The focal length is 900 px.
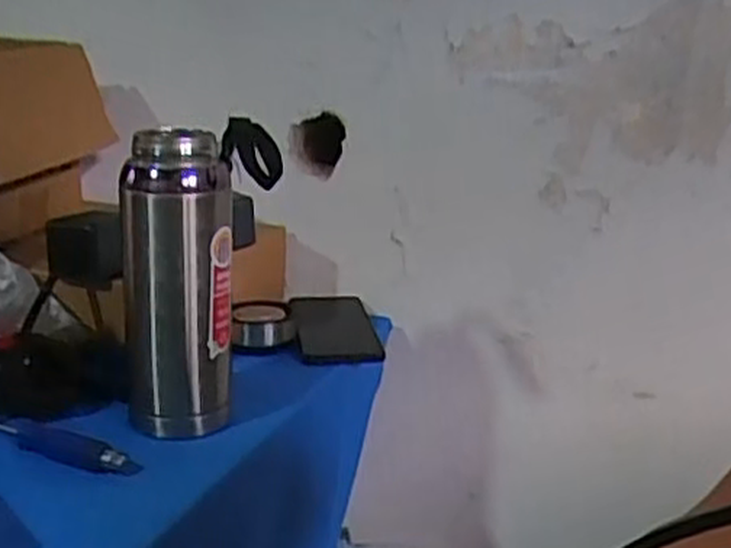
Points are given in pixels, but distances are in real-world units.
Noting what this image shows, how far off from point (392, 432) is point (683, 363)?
29.5cm

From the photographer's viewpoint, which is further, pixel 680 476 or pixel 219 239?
pixel 680 476

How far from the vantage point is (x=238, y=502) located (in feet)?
2.062

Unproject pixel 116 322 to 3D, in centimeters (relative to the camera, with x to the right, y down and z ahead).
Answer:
(-21.1, 4.1, 75.1)

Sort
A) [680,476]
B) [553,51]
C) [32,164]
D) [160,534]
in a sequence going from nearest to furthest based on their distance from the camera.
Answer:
[160,534] → [553,51] → [680,476] → [32,164]

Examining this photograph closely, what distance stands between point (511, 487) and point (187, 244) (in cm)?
48.5

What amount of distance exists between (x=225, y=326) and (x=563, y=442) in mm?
419

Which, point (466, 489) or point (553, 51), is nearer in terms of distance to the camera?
point (553, 51)

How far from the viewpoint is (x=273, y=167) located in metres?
0.616

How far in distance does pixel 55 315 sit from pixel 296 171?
0.930 feet

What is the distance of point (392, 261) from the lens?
3.069 feet

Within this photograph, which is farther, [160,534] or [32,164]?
[32,164]

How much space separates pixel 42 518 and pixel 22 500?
27 millimetres

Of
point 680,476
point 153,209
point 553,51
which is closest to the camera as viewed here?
point 153,209

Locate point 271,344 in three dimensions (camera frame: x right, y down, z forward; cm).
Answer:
(-8.5, 6.4, 80.8)

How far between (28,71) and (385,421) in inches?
20.52

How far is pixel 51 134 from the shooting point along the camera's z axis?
38.41 inches

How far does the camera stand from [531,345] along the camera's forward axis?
35.33 inches

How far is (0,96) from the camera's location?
959mm

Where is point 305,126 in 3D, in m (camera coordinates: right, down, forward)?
(-0.062, -0.153, 0.927)

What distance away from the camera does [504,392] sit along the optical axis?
90.9cm

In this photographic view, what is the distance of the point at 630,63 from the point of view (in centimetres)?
79.8

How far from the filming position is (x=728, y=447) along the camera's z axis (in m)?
0.883
